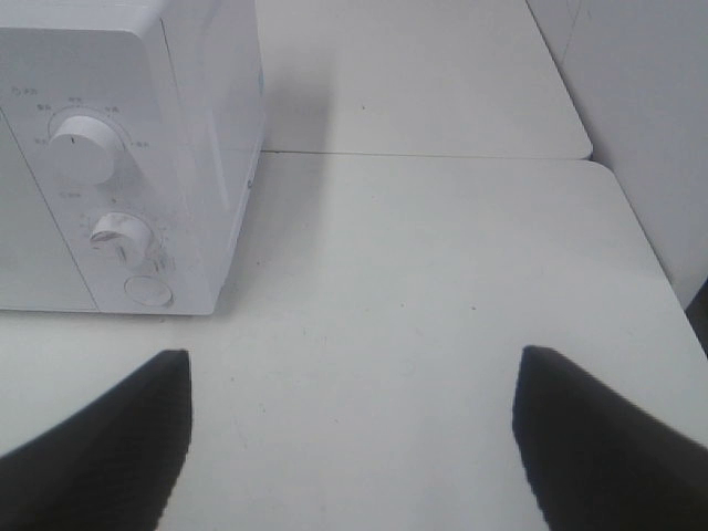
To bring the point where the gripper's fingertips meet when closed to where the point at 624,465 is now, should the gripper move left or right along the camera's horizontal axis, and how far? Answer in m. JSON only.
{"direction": "right", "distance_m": 0.039}

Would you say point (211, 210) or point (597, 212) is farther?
point (597, 212)

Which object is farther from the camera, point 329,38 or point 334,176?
point 329,38

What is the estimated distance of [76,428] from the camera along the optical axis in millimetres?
84

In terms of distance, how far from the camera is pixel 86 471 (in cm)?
7.4

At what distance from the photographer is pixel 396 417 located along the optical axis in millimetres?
402

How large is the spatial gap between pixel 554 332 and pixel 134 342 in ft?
1.125

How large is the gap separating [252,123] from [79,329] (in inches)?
9.96

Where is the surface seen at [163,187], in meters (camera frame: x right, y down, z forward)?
(-0.121, -0.036, 0.353)

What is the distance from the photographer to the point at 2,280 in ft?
1.387

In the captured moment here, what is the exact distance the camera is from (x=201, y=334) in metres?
0.453

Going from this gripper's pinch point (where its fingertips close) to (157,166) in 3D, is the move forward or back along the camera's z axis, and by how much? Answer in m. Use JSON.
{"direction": "forward", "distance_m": 0.222}

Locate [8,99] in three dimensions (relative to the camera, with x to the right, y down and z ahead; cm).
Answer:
(-19.3, -8.1, 31.2)

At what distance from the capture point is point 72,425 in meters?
0.086

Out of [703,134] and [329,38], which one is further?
[329,38]

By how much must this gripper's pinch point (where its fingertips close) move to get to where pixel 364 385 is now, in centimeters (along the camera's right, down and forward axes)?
(0.8, 7.6, 30.0)

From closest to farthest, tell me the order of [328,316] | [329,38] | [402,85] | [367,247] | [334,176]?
1. [328,316]
2. [367,247]
3. [334,176]
4. [402,85]
5. [329,38]

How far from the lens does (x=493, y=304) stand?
0.479 m

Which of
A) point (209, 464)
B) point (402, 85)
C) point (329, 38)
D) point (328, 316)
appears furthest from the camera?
point (329, 38)

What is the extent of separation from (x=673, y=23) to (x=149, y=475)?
580mm

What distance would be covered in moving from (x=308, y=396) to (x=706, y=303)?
390mm

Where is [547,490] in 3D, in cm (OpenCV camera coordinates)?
(3.7, 4.7, 10.6)

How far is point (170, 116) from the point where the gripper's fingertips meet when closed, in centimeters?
26.1

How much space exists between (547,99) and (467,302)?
363mm

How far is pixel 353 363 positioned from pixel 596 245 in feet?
0.889

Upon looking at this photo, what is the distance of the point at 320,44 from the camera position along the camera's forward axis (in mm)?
812

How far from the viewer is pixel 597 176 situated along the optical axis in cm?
60.9
